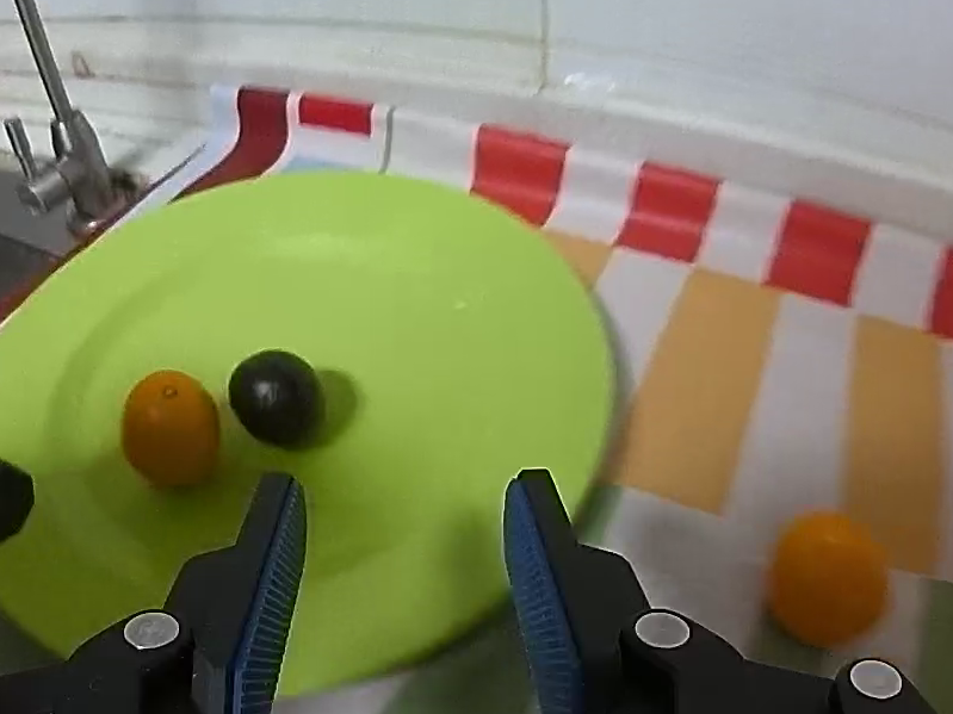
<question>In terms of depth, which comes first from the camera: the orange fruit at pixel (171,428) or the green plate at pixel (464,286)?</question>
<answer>the orange fruit</answer>
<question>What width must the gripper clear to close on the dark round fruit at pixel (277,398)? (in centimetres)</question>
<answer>3 centimetres</answer>
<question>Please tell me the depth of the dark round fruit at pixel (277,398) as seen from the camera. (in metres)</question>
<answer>0.21 metres</answer>
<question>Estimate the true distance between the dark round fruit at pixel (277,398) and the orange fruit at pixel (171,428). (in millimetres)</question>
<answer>32 millimetres</answer>
